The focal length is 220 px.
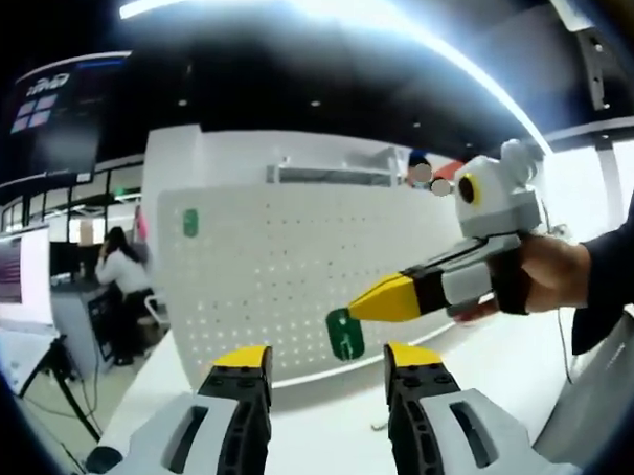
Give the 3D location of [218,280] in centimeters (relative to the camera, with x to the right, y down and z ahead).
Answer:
(-15.9, 6.9, 32.7)

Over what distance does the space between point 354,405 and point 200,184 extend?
2.79 meters

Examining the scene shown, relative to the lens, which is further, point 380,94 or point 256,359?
point 380,94

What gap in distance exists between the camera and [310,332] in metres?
0.38

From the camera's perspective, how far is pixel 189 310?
30.8 centimetres

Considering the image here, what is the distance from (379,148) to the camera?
130.14 inches

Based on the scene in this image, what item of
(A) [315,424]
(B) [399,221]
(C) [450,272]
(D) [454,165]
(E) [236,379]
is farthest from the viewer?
(D) [454,165]

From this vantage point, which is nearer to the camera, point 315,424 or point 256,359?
point 256,359

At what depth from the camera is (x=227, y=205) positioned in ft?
1.10

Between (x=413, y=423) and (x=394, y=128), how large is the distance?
3534 mm

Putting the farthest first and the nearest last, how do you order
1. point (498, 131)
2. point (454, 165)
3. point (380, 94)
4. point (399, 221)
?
point (454, 165) → point (498, 131) → point (380, 94) → point (399, 221)

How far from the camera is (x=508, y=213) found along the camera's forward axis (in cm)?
10.9

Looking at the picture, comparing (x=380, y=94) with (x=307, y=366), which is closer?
(x=307, y=366)

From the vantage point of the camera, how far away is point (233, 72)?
1679 millimetres

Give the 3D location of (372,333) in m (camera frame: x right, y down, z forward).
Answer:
(0.115, 0.198, 0.420)

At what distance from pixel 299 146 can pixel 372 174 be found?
1.07 m

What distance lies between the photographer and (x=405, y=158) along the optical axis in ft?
9.83

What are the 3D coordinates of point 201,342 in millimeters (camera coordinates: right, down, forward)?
(-199, 177, 311)

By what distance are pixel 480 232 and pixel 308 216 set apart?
279 mm

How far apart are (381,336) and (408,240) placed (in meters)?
0.22

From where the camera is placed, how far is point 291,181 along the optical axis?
106.75 inches

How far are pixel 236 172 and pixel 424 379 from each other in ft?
9.65

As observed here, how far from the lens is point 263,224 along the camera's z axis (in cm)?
35.3
